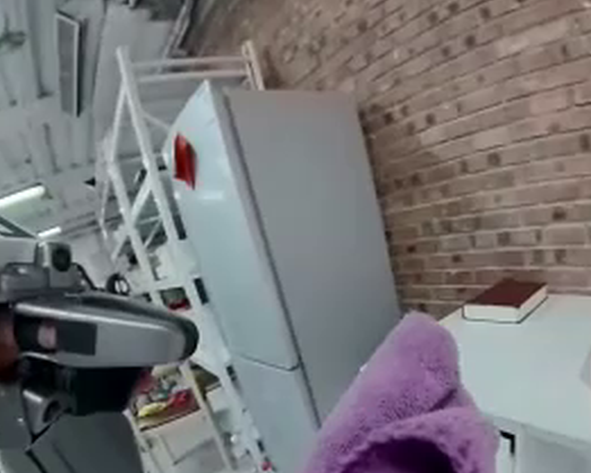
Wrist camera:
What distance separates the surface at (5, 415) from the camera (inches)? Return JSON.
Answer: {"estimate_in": 6.5}
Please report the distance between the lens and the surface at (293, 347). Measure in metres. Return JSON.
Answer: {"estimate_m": 1.010}
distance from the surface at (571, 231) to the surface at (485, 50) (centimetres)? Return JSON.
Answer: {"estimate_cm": 57.1}
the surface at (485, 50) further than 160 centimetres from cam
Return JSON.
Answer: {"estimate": false}
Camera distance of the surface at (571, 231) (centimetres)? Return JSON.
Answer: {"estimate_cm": 80.5}
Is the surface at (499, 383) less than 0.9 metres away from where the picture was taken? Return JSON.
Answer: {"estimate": true}
